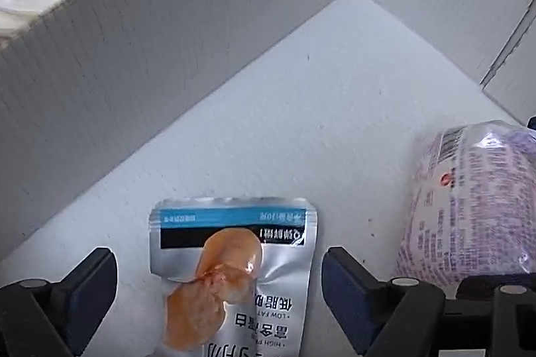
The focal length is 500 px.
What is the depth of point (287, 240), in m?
0.209
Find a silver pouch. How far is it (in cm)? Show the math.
Position in the image: (234, 261)
Edges: (163, 290), (305, 309)
Span in pixels = √((305 - 163)² + (309 - 290)²) = 143 px
True span ≈ 6.2 cm
Depth = focal length · true span / span in pixels = 500 · 6.2 / 143 = 21.7 cm
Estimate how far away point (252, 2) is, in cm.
22.6
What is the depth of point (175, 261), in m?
0.199
